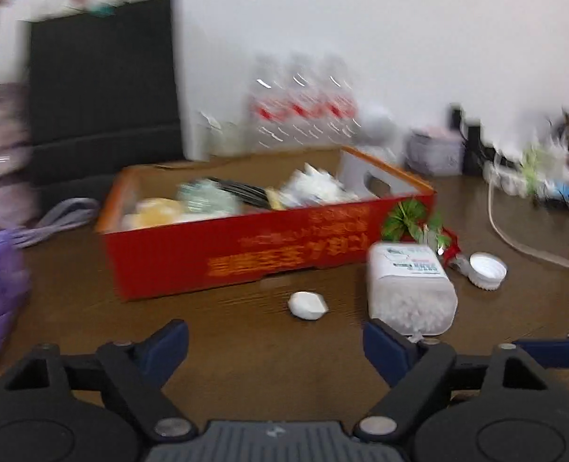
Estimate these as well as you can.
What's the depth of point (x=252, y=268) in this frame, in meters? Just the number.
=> 0.317
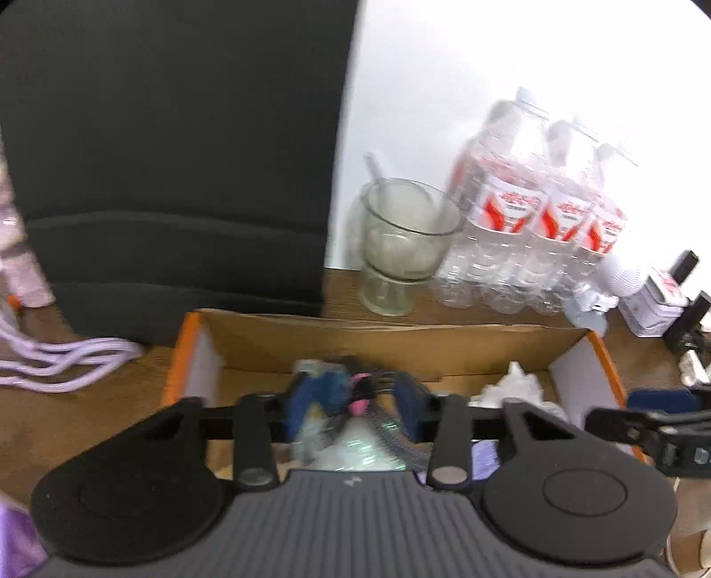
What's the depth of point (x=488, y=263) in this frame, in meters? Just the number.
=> 0.291
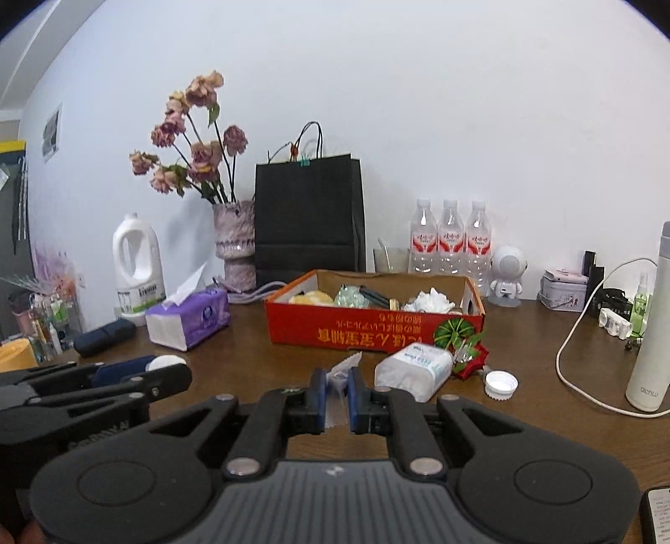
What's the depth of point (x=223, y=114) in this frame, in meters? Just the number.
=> 0.781
